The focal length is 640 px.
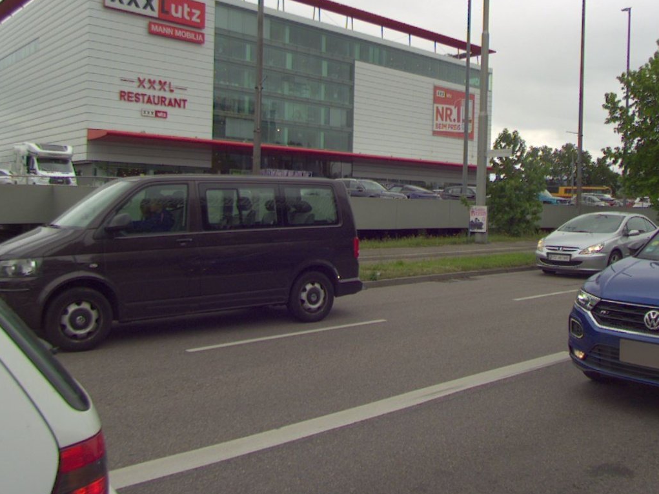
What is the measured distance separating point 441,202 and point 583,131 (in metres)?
6.69

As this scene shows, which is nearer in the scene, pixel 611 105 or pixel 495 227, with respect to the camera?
pixel 495 227

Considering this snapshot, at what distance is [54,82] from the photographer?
77.7 meters

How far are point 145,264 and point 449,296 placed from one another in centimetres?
534

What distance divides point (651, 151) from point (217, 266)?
34.4m

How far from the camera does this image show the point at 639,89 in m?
34.1

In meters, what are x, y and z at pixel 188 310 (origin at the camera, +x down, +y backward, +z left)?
(0.72, -7.71, 1.68)

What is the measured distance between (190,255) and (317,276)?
1882 mm

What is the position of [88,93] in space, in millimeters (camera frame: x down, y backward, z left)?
(-16187, -70116, 26538)

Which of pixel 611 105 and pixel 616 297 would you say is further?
pixel 611 105

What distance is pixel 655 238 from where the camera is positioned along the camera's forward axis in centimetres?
596

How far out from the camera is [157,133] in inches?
2743

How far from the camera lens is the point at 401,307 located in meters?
9.77

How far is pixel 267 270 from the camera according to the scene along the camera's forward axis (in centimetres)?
828

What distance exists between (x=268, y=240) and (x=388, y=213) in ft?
62.0

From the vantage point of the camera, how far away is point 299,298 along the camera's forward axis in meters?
8.56

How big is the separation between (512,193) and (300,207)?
16707mm

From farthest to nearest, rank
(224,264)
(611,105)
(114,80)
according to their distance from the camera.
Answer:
1. (114,80)
2. (611,105)
3. (224,264)

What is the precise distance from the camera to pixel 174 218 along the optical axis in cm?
792

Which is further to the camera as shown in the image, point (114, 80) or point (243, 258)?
point (114, 80)

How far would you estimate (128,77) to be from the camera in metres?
72.8

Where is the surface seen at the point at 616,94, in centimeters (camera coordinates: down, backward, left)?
(-793, -3407, -1552)

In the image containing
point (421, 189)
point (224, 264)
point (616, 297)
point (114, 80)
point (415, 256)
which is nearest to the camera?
point (616, 297)
